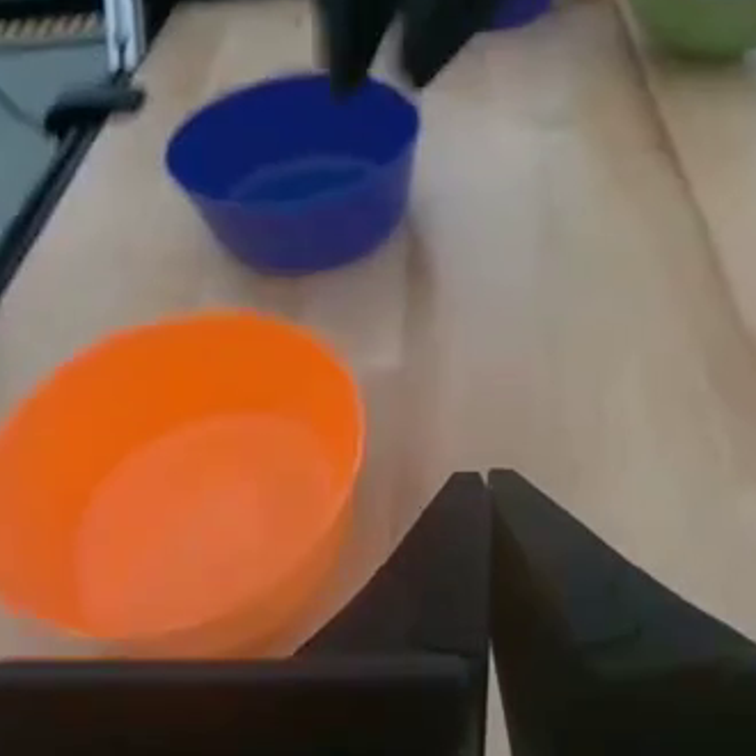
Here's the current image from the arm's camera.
Input: quick check: the solid blue mini bowl at pixel (287,156) or the orange bowl at pixel (159,507) closer to cam? Use a full sentence.
Output: In the depth comparison of the solid blue mini bowl at pixel (287,156) and the orange bowl at pixel (159,507), the closer one is the orange bowl.
